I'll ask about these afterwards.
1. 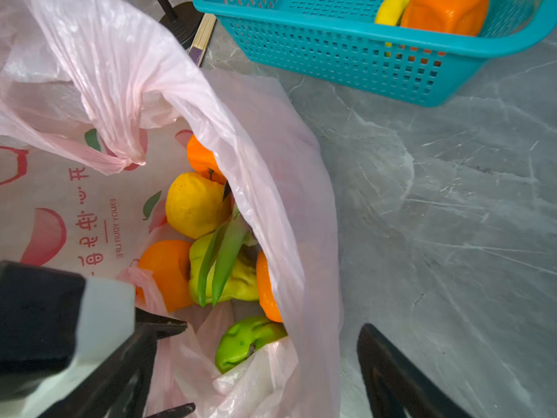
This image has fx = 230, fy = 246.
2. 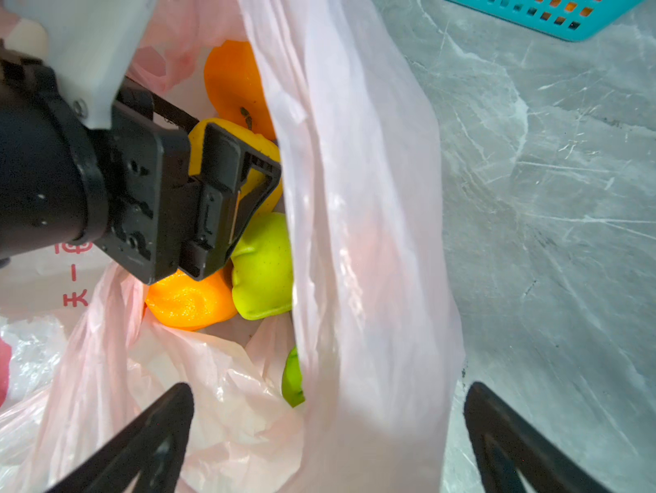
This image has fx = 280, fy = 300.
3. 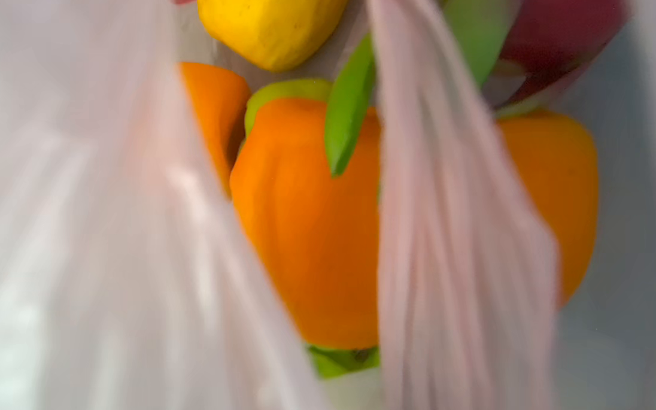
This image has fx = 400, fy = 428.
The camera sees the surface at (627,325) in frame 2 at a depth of 195 millimetres.
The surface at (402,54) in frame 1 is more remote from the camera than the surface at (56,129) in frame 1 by 69 millimetres.
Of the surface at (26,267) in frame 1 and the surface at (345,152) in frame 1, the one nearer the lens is the surface at (26,267) in frame 1.
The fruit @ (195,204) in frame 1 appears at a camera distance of 241 millimetres.
